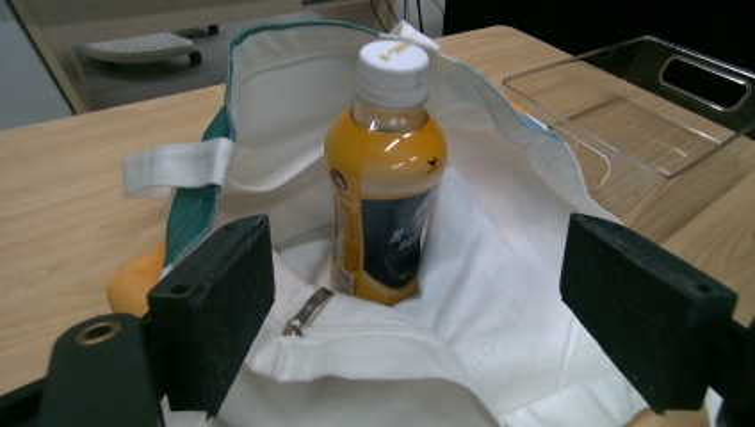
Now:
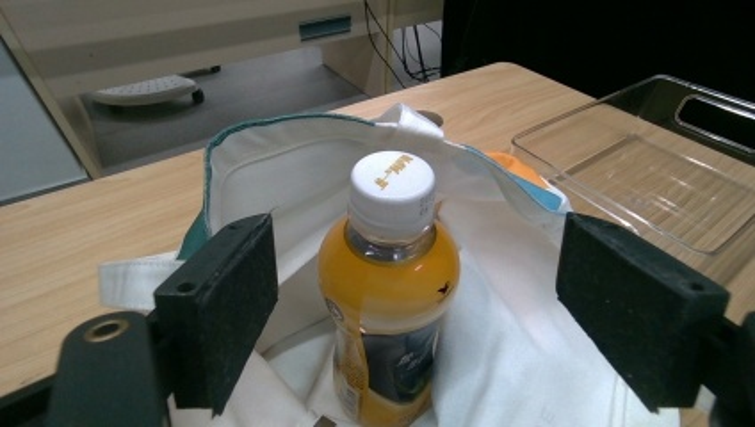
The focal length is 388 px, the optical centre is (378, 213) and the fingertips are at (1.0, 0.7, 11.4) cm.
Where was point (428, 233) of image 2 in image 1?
[421, 114]
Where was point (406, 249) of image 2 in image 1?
[403, 122]
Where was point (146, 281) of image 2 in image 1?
[174, 161]
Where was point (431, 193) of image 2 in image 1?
[426, 70]
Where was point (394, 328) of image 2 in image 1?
[389, 193]
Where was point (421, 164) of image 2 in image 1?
[418, 50]
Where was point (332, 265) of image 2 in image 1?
[338, 139]
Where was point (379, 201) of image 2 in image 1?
[382, 71]
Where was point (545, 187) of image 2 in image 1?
[531, 121]
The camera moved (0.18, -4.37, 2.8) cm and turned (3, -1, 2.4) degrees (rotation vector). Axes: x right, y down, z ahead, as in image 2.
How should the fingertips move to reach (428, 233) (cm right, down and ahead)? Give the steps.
Same point in image 1: (421, 114)
Lens distortion: small
Corrected for the turn = (421, 114) rotated by (-3, 1, -2.4) degrees = (424, 133)
Parallax in y = 133 − 233 = -100 px
Pixels from centre = 133 − 213 = -80 px
Depth = (focal length × move down − pixels from centre × move ahead) ÷ parallax = (388 × (-4.37) − (-80) × 2.8) ÷ (-100) = (-1695.56 − (-224)) ÷ (-100) = -1471.56 ÷ (-100) = 14.7 cm
Right of the camera = (x − centre x) × depth ÷ focal length = (428 − 378) × 14.7 ÷ 388 = 1.9 cm
Down from the camera = (y − centre y) × depth ÷ focal length = (233 − 213) × 14.7 ÷ 388 = 0.8 cm
Offset = (right, down, depth) − fingertips = (1.9, 0.8, 14.7) − (1.0, 0.7, 11.4) = (0.9, 0.1, 3.3) cm
Between the fingers? no
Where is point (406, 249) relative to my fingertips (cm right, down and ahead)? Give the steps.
Same point in image 1: (403, 122)
Lens distortion: small
Corrected for the turn = (403, 122) rotated by (-3, 1, -2.4) degrees = (406, 142)
Parallax in y = 142 − 249 = -107 px
Pixels from centre = 142 − 213 = -71 px
Depth = (focal length × move down − pixels from centre × move ahead) ÷ parallax = (388 × (-4.37) − (-71) × 2.8) ÷ (-107) = (-1695.56 − (-198.8)) ÷ (-107) = -1496.76 ÷ (-107) = 14.0 cm
Right of the camera = (x − centre x) × depth ÷ focal length = (406 − 378) × 14.0 ÷ 388 = 1.0 cm
Down from the camera = (y − centre y) × depth ÷ focal length = (249 − 213) × 14.0 ÷ 388 = 1.3 cm
Offset = (right, down, depth) − fingertips = (1.0, 1.3, 14.0) − (1.0, 0.7, 11.4) = (0.0, 0.6, 2.6) cm
Between the fingers? no
